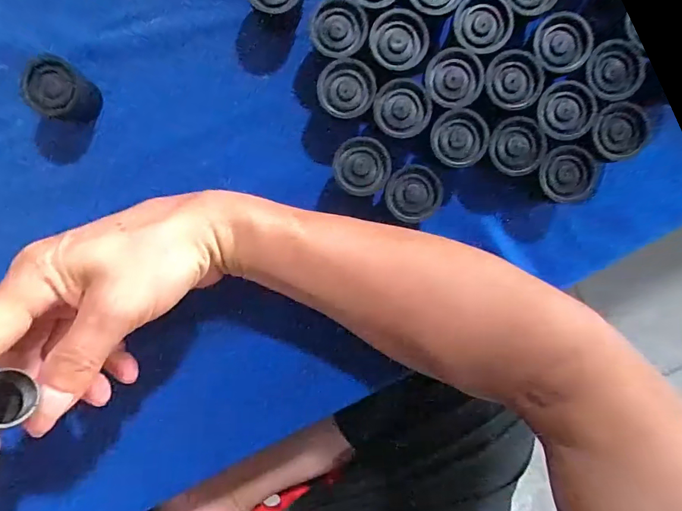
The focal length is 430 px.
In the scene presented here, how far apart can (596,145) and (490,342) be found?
13.7 cm

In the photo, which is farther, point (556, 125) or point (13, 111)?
point (13, 111)

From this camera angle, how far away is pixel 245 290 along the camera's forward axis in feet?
1.003

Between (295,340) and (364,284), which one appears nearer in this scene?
(364,284)

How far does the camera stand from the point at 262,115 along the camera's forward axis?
29.7 centimetres

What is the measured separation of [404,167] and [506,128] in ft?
0.217

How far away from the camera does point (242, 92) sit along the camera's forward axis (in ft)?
0.971

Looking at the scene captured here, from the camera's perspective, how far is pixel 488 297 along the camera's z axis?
24.9 cm

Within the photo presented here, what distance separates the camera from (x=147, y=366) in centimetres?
30.5

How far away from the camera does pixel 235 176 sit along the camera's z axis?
0.991 feet

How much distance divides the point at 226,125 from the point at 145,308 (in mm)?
145

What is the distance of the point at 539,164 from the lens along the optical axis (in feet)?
0.871

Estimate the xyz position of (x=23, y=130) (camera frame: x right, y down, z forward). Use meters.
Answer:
(-0.218, -0.086, 0.297)

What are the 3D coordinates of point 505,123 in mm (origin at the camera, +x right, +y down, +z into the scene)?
(100, -80, 263)

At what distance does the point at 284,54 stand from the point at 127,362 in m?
0.221

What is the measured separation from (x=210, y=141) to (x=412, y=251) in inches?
6.37

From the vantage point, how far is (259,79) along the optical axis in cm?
29.4

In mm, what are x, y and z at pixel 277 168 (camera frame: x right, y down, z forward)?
(-44, -60, 298)

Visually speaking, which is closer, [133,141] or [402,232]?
[402,232]

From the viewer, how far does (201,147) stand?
0.302m

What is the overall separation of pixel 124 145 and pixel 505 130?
253 mm
